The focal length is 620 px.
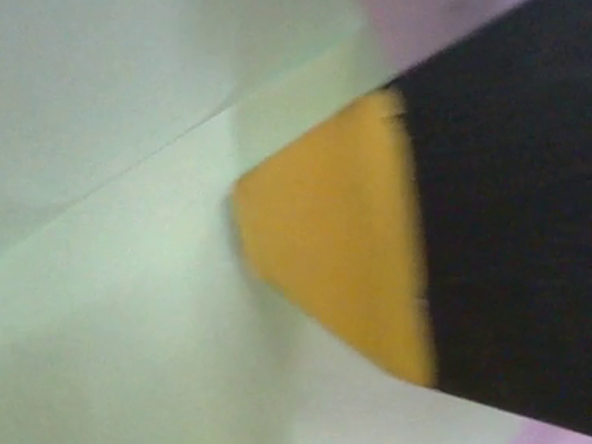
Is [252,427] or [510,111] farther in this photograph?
[252,427]

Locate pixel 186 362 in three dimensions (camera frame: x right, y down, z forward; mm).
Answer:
(-17, 22, 98)

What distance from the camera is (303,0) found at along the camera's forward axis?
0.348 feet

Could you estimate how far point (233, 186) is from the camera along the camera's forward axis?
9.9 cm

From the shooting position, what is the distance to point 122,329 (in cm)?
9.3

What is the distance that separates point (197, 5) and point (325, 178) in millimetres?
40

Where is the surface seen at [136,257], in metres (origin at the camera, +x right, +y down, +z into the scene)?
(-0.023, 0.005, 0.093)

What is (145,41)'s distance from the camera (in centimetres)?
9.3

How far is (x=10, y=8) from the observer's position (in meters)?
0.08

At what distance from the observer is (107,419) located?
92 millimetres

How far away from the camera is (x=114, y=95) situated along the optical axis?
9.1 centimetres

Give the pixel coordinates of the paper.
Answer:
[77, 287]

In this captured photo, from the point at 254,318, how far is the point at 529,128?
5.9 centimetres

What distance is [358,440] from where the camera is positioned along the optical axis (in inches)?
4.65

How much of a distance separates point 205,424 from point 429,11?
0.285ft

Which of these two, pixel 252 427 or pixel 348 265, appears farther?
pixel 252 427

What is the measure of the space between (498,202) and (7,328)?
6.5 centimetres

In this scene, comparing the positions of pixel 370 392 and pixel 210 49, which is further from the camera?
pixel 370 392
